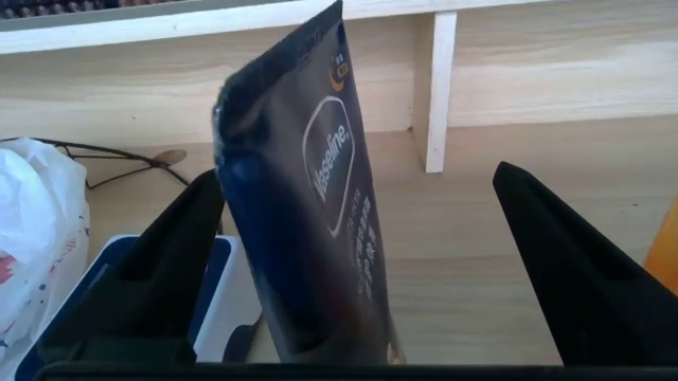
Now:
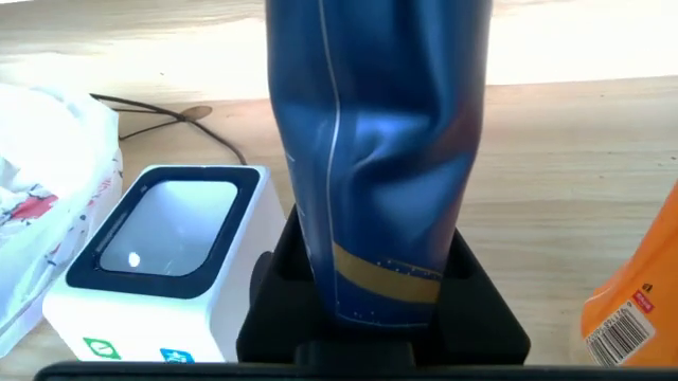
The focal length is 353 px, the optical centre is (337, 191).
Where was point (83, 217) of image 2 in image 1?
[42, 287]
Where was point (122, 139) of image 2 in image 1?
[91, 188]
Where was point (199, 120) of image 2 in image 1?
[173, 165]
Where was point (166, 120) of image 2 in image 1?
[139, 166]
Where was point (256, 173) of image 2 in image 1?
[228, 244]
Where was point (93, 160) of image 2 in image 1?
[57, 221]
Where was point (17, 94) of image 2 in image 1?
out of view
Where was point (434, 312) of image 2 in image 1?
on the gripper
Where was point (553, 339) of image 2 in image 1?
out of view
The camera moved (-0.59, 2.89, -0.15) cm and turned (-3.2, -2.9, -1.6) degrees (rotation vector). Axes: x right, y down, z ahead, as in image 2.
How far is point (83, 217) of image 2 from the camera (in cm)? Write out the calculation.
Match in image 1: (42, 287)
Lens distortion: small
Without the rotation = (42, 287) rotated by (3.2, 2.9, 1.6) degrees = (72, 255)
Parallax in y = 255 − 217 = 38 px
Pixels from centre = 255 − 191 = 64 px
Depth = (focal length × move down − pixels from centre × move ahead) / parallax = (353 × 2.89 − 64 × (-0.15)) / 38 = (1020.17 − (-9.6)) / 38 = 1029.77 / 38 = 27.1 cm
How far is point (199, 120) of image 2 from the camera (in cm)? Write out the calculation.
Match in image 1: (173, 165)
Lens distortion: small
Without the rotation = (173, 165) rotated by (3.2, 2.9, 1.6) degrees = (194, 142)
Parallax in y = 142 − 120 = 22 px
Pixels from centre = 142 − 191 = -49 px
Depth = (focal length × move down − pixels from centre × move ahead) / parallax = (353 × 2.89 − (-49) × (-0.15)) / 22 = (1020.17 − 7.35) / 22 = 1012.82 / 22 = 46.0 cm
